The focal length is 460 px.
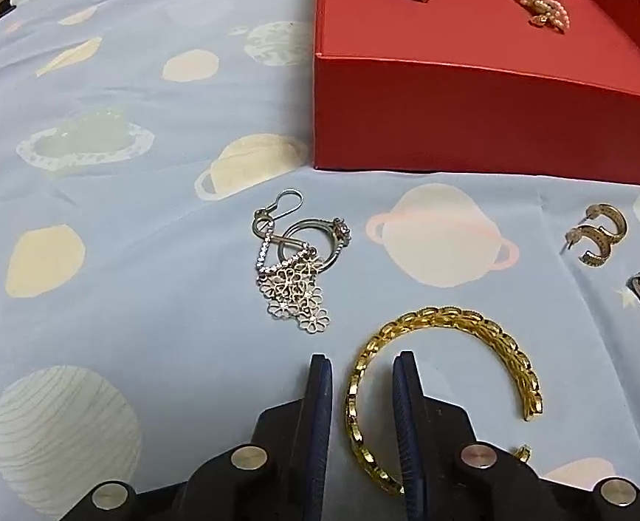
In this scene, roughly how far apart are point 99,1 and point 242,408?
30.3 centimetres

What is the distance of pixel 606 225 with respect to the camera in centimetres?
15.9

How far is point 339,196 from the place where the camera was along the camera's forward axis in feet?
0.54

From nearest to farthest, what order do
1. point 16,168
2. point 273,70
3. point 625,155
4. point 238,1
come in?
point 625,155
point 16,168
point 273,70
point 238,1

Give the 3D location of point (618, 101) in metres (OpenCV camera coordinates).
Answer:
(0.105, -0.057, 0.131)

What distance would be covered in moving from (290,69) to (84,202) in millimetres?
116

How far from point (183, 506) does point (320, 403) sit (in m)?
0.04

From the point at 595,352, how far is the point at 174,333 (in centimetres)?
13.5

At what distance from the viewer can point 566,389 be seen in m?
0.12

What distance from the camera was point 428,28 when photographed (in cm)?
23.7

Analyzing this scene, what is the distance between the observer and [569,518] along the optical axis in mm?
62

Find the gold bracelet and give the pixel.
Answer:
[507,344]

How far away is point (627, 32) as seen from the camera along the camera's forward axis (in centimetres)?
26.1

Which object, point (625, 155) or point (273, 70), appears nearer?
point (625, 155)

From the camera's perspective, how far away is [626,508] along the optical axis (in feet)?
0.18

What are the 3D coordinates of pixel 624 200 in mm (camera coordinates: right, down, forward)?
(132, -26, 166)

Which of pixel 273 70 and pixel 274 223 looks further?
pixel 273 70

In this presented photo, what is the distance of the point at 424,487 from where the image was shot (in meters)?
0.07
